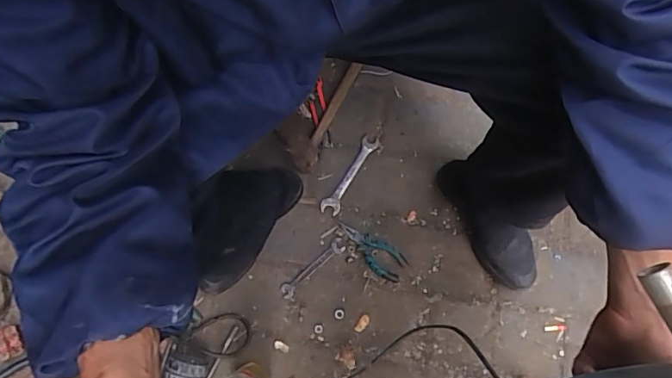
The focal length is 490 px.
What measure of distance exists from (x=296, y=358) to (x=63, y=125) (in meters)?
0.646

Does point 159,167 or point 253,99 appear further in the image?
point 253,99

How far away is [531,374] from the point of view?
34.34 inches

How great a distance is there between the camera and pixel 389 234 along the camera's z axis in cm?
93.0

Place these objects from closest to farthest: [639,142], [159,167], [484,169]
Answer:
[639,142] → [159,167] → [484,169]

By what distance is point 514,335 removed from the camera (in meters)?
0.886

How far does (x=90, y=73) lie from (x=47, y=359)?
0.192 m

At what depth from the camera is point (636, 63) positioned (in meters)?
0.353

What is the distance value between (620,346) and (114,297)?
0.420 m

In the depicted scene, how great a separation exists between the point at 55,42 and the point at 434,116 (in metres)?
0.782

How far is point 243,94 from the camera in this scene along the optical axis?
526mm

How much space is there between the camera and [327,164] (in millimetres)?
966

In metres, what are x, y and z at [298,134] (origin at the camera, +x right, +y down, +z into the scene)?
(-0.059, -0.087, 0.778)

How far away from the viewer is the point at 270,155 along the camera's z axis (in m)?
0.950

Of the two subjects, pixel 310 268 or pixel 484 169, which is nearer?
pixel 484 169

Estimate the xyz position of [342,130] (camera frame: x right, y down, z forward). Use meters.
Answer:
(0.013, -0.118, 0.979)

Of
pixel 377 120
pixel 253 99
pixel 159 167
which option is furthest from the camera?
pixel 377 120

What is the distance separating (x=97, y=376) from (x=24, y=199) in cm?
14.5

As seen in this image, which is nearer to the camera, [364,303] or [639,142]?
[639,142]

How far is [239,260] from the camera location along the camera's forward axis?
31.31 inches

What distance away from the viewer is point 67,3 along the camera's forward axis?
1.008 feet

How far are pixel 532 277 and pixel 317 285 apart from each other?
38.9cm

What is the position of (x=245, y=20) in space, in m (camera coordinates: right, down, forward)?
(-0.068, -0.127, 0.366)
